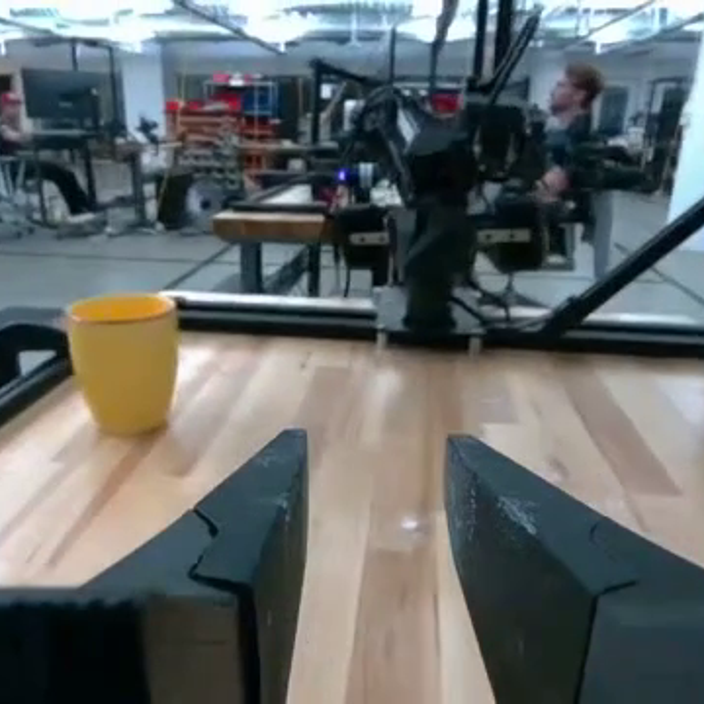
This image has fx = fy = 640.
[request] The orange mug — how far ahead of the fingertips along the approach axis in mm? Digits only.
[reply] 366
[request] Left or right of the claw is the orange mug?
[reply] left
